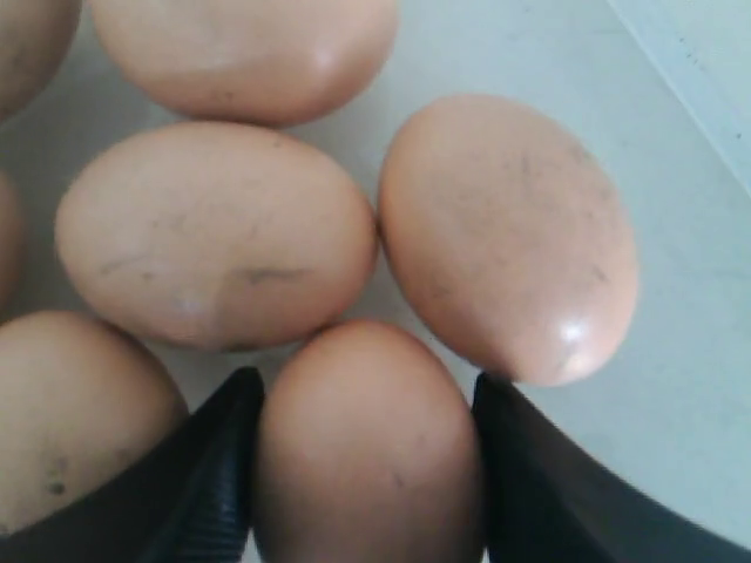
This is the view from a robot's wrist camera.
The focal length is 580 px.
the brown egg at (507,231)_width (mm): 42
